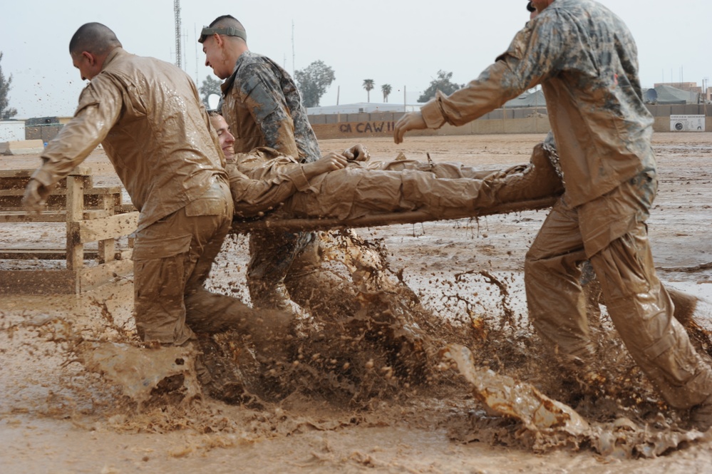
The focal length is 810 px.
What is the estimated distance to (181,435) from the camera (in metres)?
3.88

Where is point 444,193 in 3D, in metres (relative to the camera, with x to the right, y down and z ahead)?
(0.46, -0.23, 4.24)

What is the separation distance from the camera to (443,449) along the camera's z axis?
367cm

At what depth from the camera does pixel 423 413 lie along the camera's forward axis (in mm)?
4180

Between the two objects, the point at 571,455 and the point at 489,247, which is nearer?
the point at 571,455

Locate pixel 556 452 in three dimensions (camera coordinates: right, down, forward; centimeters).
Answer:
(87, 94, 353)

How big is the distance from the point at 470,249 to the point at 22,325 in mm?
5249

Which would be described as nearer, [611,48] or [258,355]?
[611,48]

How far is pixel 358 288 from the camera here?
5113mm

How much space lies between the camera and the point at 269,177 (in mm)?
4551

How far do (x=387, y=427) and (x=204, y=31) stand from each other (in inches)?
129

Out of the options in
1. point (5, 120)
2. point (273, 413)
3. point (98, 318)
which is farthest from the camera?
point (5, 120)

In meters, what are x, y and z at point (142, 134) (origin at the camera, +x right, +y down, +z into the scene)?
(-1.10, -0.53, 4.17)

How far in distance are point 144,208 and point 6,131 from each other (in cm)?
3549

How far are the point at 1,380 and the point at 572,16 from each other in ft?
12.7

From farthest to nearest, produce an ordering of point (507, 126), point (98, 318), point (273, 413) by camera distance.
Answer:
point (507, 126) → point (98, 318) → point (273, 413)

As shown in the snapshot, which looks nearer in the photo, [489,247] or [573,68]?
[573,68]

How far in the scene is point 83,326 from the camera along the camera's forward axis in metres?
6.01

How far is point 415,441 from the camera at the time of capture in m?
3.80

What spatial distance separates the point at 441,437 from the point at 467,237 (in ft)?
18.7

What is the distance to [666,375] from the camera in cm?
371

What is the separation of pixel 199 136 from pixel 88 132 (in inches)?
26.0

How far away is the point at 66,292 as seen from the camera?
7.15 m
